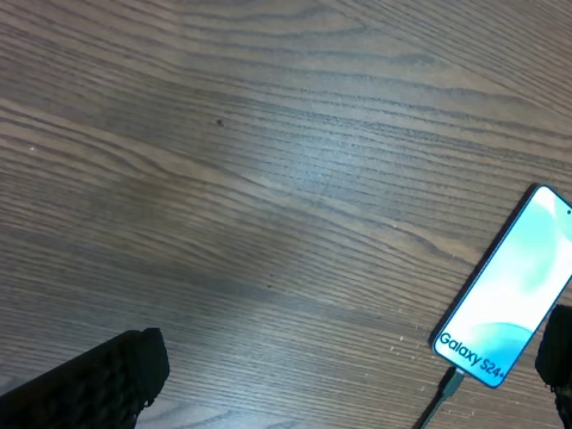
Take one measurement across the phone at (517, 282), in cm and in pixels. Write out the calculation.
Physical span ~ 15.5 cm
Edges: (461, 368), (569, 204)
Span in the image = sqrt((569 - 461)**2 + (368 - 204)**2) = 196 px
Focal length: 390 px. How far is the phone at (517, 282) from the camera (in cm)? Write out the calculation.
Distance = focal length * physical span / span in the image = 390 * 15.5 / 196 = 30.8 cm
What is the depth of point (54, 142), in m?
0.225
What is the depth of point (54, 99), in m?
0.223
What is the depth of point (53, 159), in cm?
22.6
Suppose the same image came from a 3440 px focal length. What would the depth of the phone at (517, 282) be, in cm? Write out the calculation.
Distance = focal length * physical span / span in the image = 3440 * 15.5 / 196 = 272.0 cm
